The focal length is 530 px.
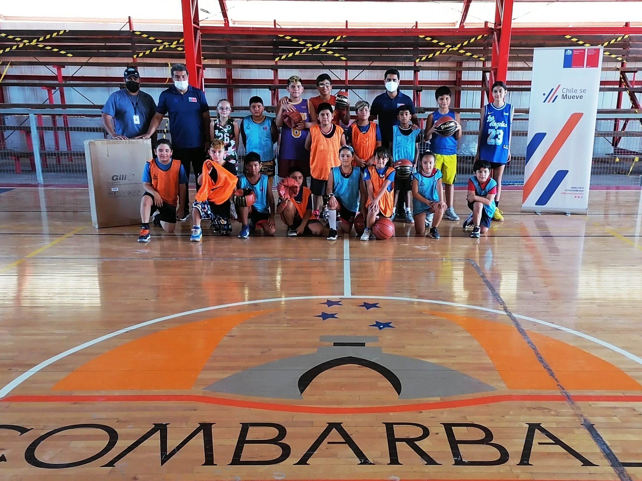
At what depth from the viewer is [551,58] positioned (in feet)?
21.2

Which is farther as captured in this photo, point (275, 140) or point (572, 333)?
point (275, 140)

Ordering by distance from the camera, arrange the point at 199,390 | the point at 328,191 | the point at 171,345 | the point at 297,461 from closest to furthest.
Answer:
the point at 297,461 < the point at 199,390 < the point at 171,345 < the point at 328,191

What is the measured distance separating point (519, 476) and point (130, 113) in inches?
227

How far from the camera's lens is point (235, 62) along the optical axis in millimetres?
13716

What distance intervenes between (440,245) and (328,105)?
1.86 meters

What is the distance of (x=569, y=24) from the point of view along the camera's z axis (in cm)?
1322

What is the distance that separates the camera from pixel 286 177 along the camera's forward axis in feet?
19.0

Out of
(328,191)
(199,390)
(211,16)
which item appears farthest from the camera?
(211,16)

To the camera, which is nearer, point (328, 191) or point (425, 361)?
point (425, 361)

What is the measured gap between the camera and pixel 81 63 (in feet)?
43.4

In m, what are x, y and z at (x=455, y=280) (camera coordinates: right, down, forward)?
(1.12, 0.33, 4.38)

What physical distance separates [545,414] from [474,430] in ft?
1.25

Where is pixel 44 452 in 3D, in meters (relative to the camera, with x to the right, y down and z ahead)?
(-1.17, 0.89, 2.25)

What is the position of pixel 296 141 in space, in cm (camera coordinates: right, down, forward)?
(-27, -110, 585)

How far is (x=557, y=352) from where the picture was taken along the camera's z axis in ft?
10.1

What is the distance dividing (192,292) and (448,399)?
89.5 inches

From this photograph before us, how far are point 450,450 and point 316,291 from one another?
207 centimetres

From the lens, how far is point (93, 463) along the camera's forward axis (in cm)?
218

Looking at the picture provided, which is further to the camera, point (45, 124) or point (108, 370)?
point (45, 124)

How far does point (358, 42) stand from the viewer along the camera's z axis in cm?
1267

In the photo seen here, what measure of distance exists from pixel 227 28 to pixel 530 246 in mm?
10103

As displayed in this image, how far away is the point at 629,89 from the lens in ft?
40.1
